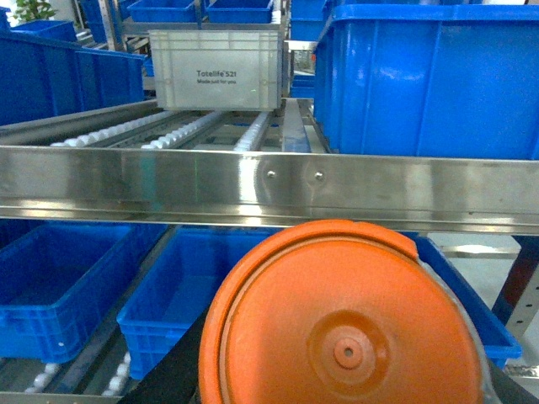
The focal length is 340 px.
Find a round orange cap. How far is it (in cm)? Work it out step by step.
Location: (345, 323)
Opposite edges: (209, 311), (461, 311)
Size in the image = 461 - 209 = 252 px
Physical size ≈ 5.1 cm
Depth = focal length * physical size / size in the image = 340 * 5.1 / 252 = 6.9 cm
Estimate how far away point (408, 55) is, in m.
0.367
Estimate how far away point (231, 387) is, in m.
0.063
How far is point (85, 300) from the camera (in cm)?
81.9
